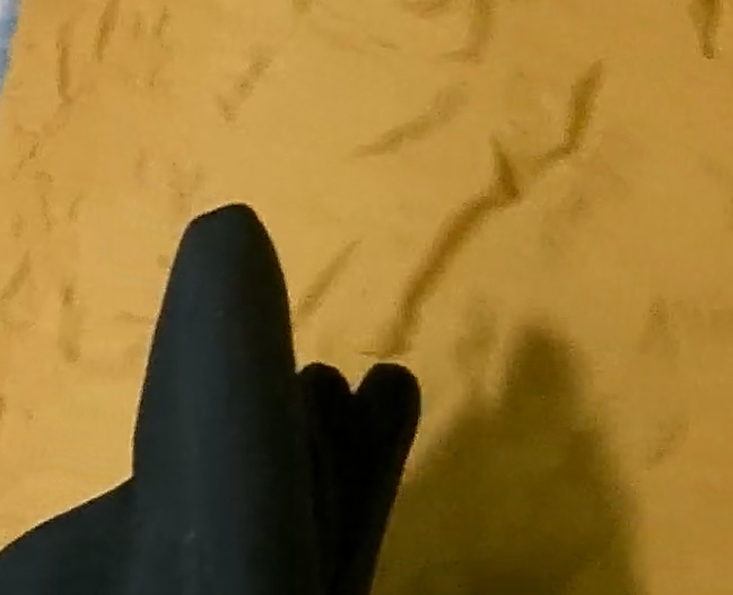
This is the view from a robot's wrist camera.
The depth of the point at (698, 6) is 220 millimetres.
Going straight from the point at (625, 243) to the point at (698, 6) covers 77 millimetres.
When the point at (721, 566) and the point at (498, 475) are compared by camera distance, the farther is the point at (498, 475).
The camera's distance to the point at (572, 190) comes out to 241 millimetres.
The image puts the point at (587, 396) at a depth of 204 millimetres.
